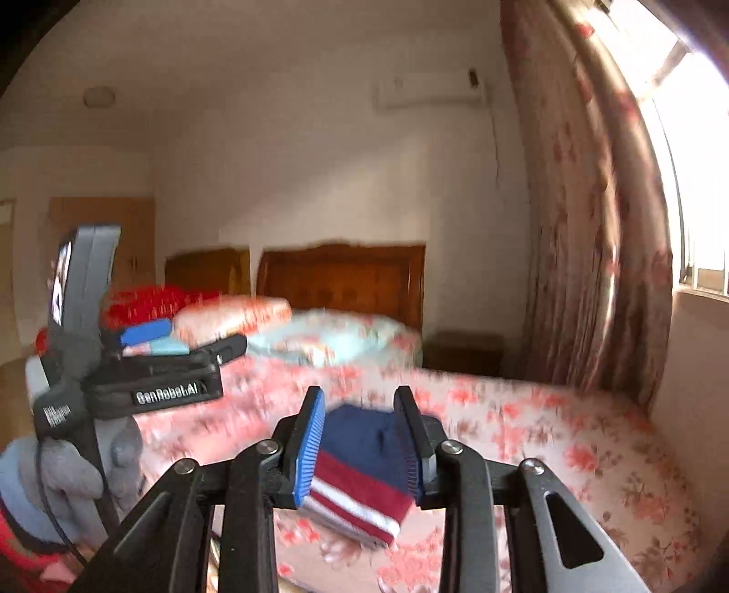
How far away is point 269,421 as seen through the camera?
0.496 metres

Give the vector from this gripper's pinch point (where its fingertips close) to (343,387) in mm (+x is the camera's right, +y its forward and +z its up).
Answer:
(-36, 516, -126)

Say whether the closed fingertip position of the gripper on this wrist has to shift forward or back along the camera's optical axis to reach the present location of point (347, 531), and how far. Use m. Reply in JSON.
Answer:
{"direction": "forward", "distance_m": 0.118}

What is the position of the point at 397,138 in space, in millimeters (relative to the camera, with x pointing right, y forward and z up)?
(300, 1865, 1409)

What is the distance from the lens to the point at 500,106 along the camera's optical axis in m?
1.452

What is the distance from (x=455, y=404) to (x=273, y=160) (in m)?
2.717

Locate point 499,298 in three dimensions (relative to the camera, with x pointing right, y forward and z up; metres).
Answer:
(0.977, 1.774, 0.142)

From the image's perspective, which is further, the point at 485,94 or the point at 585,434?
the point at 485,94

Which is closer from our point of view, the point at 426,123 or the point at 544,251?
the point at 544,251

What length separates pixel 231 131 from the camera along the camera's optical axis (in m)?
2.519

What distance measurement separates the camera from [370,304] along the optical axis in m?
2.065

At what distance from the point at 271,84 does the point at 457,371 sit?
3.351 m

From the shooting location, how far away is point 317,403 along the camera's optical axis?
0.344 feet

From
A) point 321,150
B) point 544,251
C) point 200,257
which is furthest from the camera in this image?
point 200,257

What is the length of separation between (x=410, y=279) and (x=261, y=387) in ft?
4.954

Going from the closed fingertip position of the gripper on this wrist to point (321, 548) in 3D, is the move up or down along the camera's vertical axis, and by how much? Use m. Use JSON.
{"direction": "down", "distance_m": 0.220}

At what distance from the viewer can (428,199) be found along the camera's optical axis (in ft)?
6.144

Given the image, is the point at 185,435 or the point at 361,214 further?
the point at 361,214

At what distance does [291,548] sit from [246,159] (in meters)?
3.209

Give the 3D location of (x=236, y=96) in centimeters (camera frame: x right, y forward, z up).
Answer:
(-149.7, 238.7, 271.9)

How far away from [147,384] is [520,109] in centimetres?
219.2

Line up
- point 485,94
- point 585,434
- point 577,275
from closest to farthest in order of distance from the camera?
point 585,434, point 577,275, point 485,94

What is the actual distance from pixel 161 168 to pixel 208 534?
5.159 metres

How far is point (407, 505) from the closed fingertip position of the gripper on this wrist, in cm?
23.8

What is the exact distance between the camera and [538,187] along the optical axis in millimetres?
1182

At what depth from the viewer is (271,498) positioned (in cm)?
6.2

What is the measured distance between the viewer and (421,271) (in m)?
1.911
